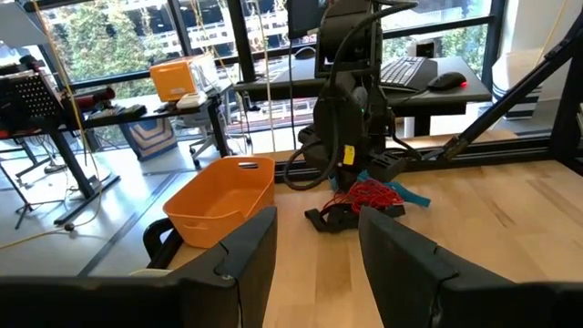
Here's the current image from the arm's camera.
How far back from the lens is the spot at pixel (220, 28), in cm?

304.4 cm

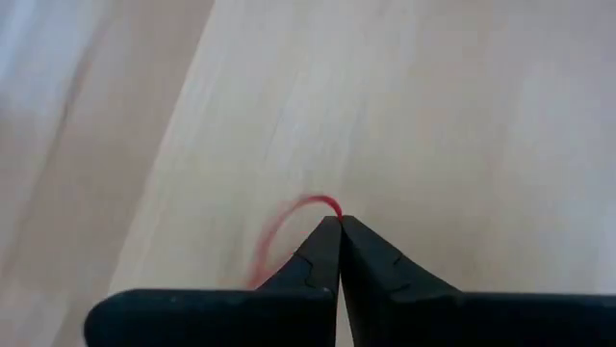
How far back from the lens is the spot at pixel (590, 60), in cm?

12.5 cm

